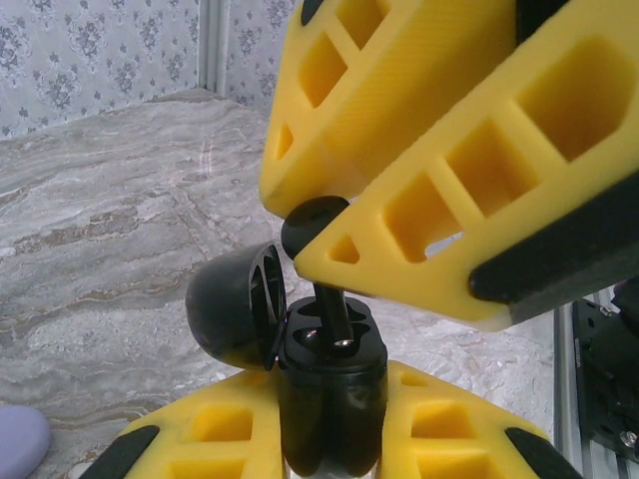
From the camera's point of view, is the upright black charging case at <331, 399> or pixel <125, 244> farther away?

Pixel <125, 244>.

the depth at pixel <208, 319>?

6.7 centimetres.

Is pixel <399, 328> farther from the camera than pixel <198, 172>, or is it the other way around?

Pixel <198, 172>.

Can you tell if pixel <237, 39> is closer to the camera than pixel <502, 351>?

Nope.

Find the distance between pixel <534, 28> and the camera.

6.9 centimetres.

